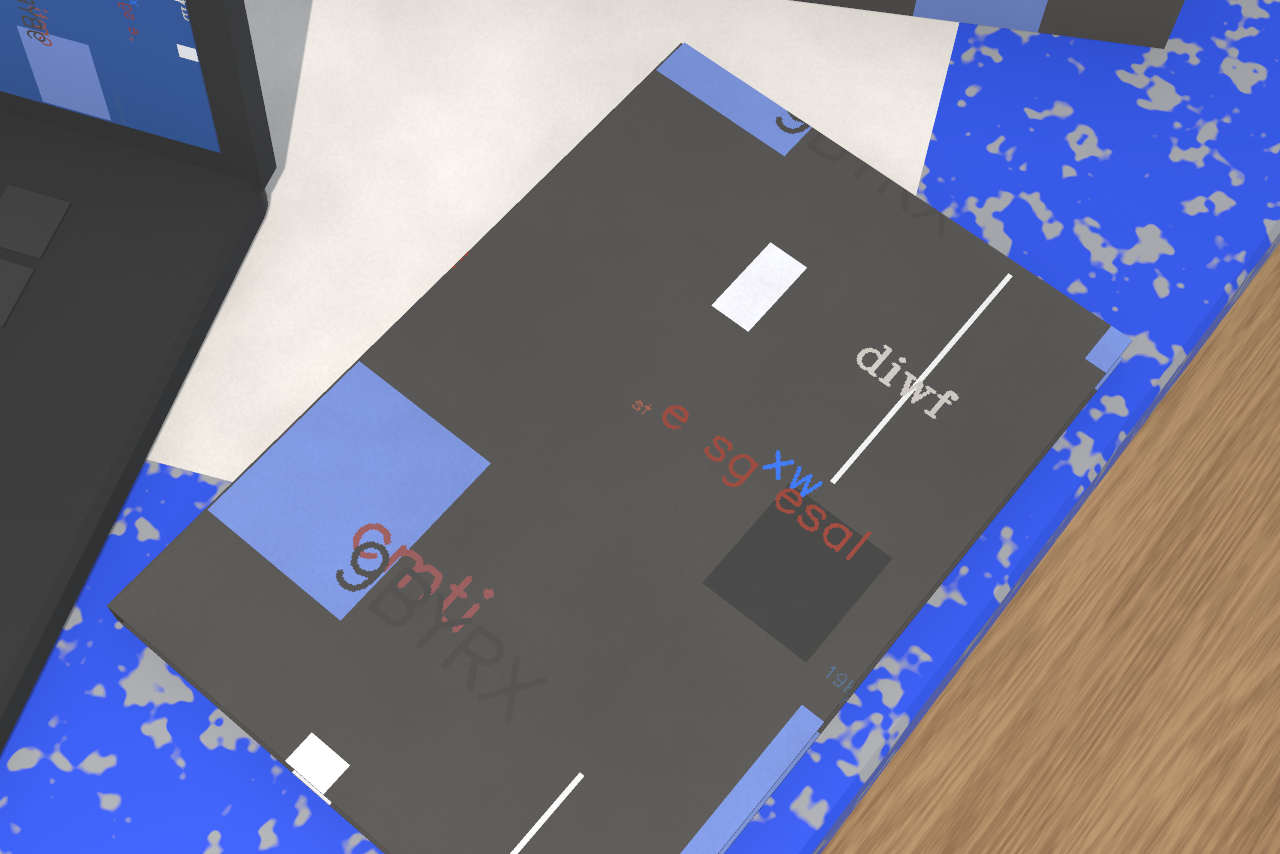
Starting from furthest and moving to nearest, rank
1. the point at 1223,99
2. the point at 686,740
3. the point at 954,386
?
the point at 1223,99 → the point at 954,386 → the point at 686,740

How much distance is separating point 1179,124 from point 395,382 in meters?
0.205

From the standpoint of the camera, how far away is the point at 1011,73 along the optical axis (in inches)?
18.00

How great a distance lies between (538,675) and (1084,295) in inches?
6.31

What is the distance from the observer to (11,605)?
379mm

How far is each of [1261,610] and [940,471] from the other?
2.693 feet

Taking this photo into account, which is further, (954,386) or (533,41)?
(533,41)

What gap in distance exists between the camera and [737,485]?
0.395 meters

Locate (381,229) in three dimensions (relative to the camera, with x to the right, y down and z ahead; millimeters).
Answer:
(-62, -48, 435)

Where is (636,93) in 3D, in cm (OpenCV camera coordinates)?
(-0.1, -8.2, 44.2)

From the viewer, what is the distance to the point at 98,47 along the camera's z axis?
40.2 centimetres

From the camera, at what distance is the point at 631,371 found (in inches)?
16.05

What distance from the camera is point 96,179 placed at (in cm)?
42.7

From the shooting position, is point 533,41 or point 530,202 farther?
point 533,41

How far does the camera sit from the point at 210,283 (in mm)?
415

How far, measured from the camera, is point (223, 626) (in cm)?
38.0

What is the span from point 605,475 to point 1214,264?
6.21 inches

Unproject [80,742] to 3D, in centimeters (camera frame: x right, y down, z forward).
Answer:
(-11.7, 6.6, 37.9)

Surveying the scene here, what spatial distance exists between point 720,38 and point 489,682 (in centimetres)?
18.2

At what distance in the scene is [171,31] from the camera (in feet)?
1.276

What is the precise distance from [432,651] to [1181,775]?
824 millimetres

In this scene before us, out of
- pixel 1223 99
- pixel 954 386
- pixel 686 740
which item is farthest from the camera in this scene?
pixel 1223 99
